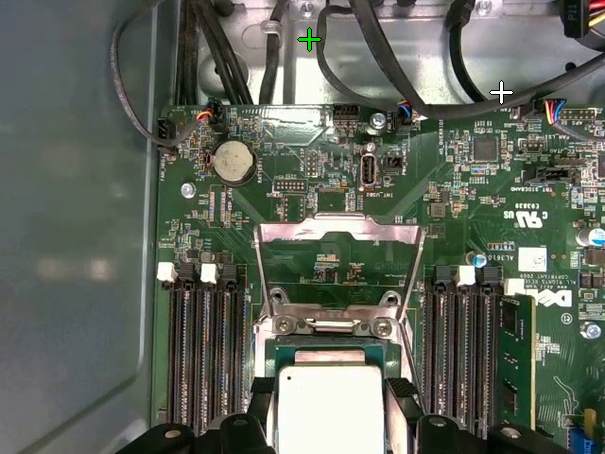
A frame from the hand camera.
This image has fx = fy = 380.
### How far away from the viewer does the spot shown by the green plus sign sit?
0.203 m

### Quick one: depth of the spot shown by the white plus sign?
0.194 m

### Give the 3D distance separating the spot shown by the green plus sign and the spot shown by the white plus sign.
0.106 m

